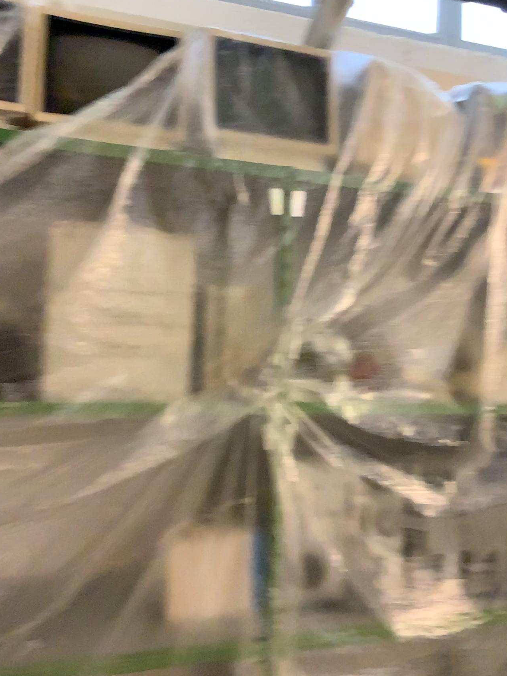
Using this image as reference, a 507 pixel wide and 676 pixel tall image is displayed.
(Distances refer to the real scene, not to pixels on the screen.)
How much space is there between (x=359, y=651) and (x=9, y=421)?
1146 millimetres

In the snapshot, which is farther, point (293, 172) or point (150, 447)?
point (293, 172)

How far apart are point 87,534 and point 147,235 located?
2.63ft

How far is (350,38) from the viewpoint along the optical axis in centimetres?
274

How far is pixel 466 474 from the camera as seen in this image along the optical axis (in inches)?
72.0

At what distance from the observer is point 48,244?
5.32 feet

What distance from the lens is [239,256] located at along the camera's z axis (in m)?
1.73

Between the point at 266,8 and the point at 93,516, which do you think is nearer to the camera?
the point at 93,516

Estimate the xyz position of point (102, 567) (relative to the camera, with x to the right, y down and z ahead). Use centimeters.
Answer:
(-38, 57, 160)

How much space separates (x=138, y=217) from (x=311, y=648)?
126 centimetres

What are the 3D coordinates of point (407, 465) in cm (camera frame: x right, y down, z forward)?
(44, 36, 181)

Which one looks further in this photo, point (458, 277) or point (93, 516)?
point (458, 277)

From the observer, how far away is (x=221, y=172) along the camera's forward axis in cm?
170

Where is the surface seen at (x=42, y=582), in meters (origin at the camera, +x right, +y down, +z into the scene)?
(-0.51, 0.59, 1.56)

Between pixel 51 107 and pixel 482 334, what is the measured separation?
4.62 feet

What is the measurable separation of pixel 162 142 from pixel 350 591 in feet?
4.79

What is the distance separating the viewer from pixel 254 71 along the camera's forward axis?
1.89m

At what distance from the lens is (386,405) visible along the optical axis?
1854mm

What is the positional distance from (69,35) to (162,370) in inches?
38.4

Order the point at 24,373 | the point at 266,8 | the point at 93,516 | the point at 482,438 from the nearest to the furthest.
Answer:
1. the point at 24,373
2. the point at 93,516
3. the point at 482,438
4. the point at 266,8

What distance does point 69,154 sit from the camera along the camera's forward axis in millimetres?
1682

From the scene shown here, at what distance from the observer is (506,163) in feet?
6.42

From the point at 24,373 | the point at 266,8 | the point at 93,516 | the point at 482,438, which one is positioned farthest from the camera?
the point at 266,8
